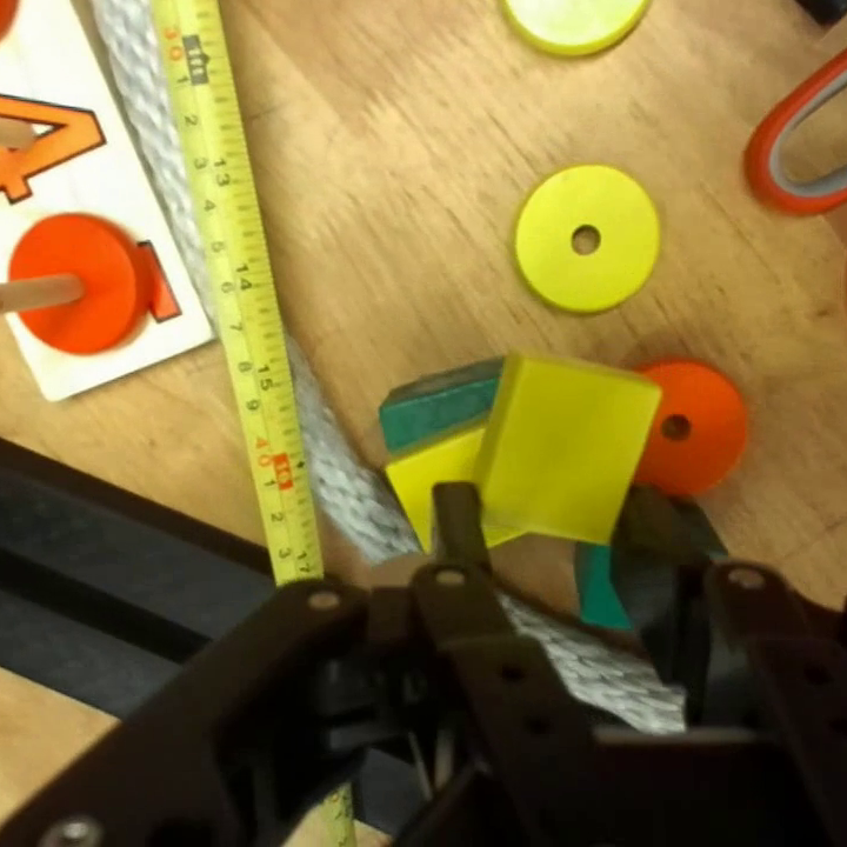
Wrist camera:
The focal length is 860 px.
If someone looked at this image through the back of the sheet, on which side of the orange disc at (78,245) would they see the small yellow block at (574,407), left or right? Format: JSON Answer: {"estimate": "left"}
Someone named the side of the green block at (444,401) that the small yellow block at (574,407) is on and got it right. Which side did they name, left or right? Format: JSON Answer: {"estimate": "right"}
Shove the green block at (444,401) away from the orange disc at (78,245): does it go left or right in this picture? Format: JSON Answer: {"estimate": "right"}
